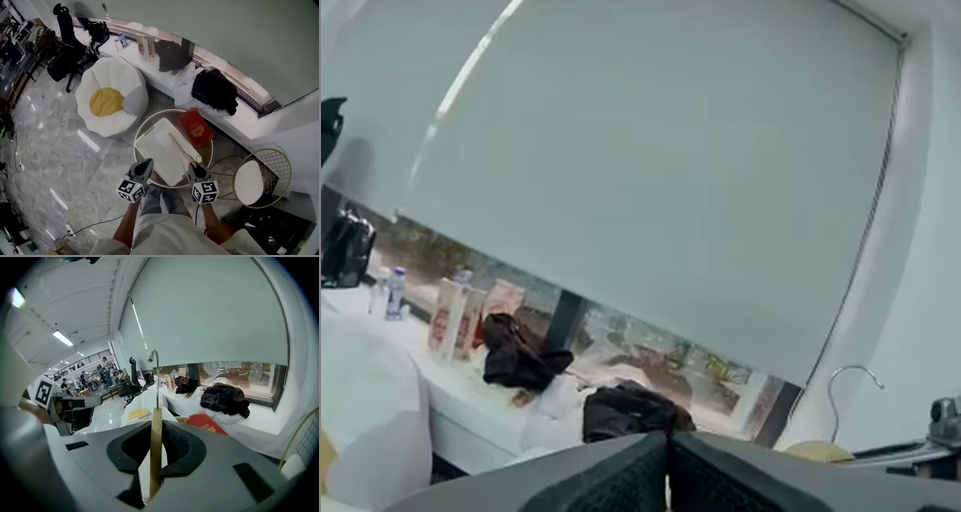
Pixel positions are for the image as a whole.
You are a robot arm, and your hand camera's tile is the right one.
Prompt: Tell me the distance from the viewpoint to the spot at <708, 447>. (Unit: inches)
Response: Approx. 3.3 in.

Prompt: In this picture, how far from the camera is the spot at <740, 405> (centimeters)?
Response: Approx. 108.9 cm.

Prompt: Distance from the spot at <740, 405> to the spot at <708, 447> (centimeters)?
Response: Approx. 125.3 cm.

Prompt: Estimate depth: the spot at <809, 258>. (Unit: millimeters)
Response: Approx. 858 mm.

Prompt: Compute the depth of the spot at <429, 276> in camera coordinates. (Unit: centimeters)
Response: Approx. 126.1 cm.

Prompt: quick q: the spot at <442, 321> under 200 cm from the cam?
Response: Yes.

